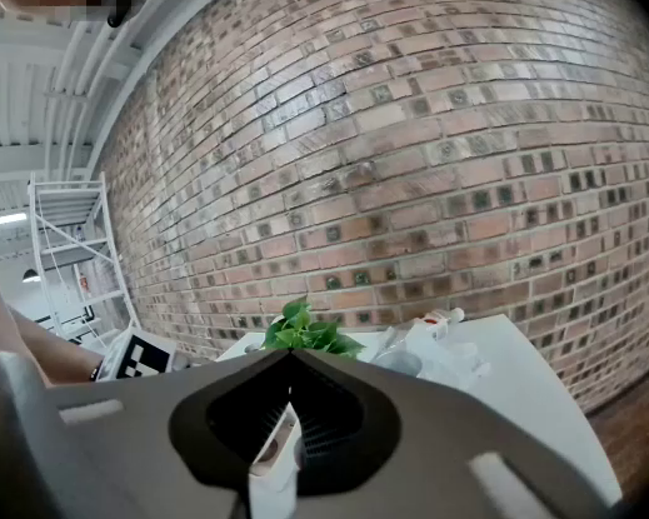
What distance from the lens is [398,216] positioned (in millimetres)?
426

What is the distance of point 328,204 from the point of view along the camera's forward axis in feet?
1.525

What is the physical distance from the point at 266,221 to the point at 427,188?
422 mm

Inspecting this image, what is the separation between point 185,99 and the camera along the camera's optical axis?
49.9 cm

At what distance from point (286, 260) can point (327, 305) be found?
173 mm

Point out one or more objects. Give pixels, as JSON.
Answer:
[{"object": "brick wall", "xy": [458, 129]}]

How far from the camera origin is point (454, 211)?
38.6 centimetres

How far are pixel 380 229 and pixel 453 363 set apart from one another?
0.322 m

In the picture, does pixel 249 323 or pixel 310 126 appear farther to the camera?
pixel 249 323

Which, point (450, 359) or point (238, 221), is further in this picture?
point (238, 221)

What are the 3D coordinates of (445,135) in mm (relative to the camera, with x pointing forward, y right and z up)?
(350, 280, 272)

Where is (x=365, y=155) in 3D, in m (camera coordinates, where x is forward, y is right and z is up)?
(0.413, 0.102, 0.242)

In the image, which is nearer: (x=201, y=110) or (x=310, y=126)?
(x=310, y=126)

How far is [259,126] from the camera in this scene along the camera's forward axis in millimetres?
460

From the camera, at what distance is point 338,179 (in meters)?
0.444

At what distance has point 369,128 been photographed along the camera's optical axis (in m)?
0.393

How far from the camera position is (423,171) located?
386mm

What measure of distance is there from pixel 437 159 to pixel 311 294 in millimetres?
463
